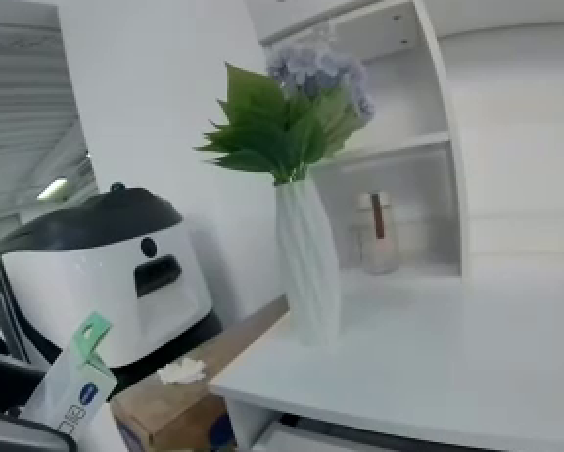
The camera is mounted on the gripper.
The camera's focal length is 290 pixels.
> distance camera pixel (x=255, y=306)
98.9 cm
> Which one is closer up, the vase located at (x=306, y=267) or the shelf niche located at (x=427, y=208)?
The vase
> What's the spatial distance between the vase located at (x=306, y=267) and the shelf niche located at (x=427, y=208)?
49.3 cm
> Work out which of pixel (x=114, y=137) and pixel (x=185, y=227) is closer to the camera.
Pixel (x=185, y=227)
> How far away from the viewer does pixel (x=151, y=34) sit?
100.3 cm
